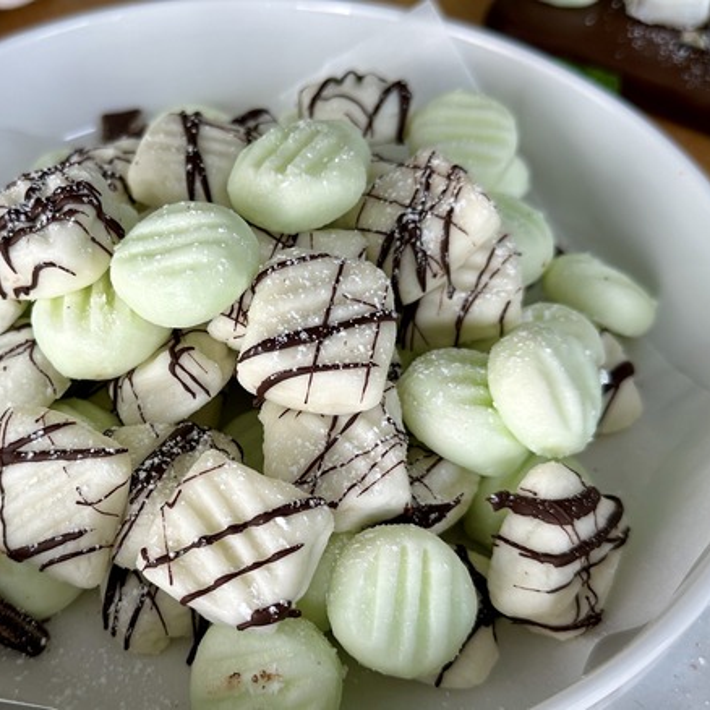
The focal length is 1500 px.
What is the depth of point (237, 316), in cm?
23.4
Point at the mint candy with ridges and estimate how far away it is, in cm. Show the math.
Location: (235, 543)
Edges: (148, 538), (323, 548)
Span in the image = sqrt((323 - 148)**2 + (548 - 538)**2) = 175 px
Physical span ~ 2.5 cm
Distance from the camera = focal length * physical span / span in the image = 1500 * 2.5 / 175 = 21.4 cm
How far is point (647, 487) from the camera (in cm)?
25.8
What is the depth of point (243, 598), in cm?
21.2
